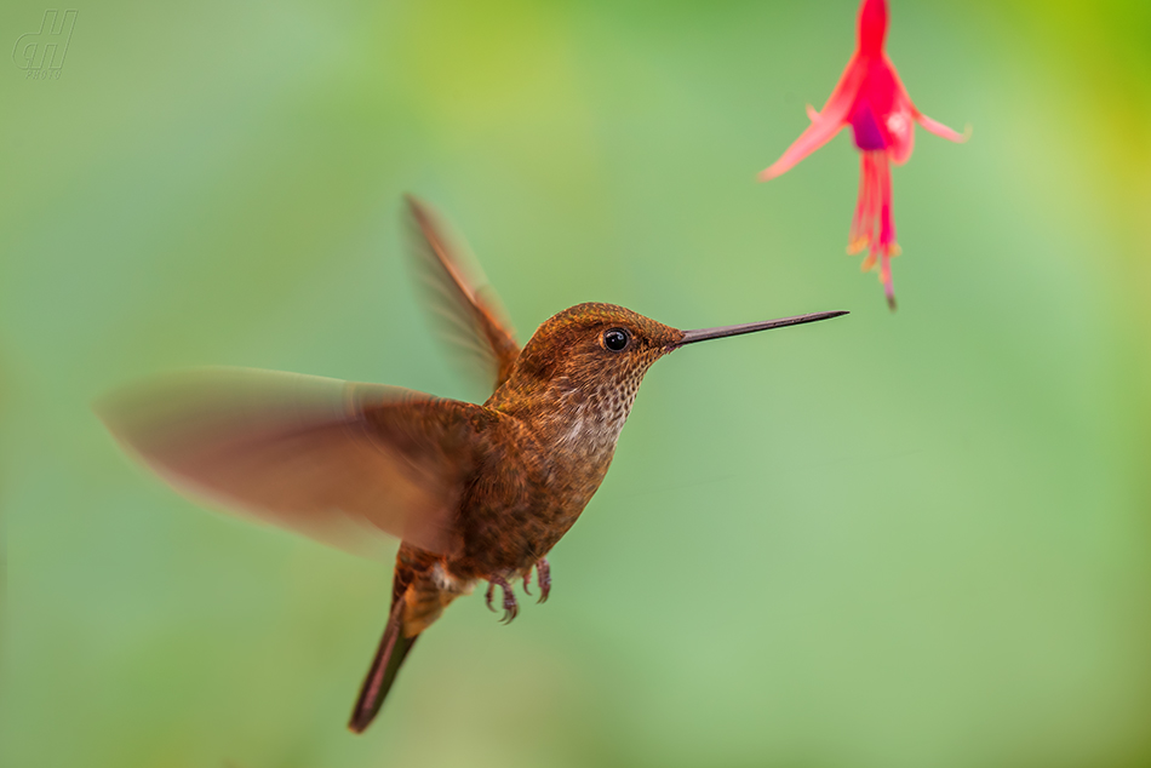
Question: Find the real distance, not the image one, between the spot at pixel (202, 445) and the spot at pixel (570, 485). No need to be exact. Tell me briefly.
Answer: Approximately 3 inches.

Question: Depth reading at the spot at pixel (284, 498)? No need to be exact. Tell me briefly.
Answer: 9 inches or so.

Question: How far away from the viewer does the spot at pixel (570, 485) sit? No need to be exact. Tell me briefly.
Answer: The camera is 10 inches from the spot at pixel (570, 485).

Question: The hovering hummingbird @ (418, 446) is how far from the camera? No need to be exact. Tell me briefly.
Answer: I'd estimate 10 inches.

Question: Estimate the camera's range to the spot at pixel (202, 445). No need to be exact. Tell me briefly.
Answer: 9 inches.

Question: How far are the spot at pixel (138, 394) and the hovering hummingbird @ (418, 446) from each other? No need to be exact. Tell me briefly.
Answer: It comes to 2 inches.

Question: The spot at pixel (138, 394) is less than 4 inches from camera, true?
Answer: No.

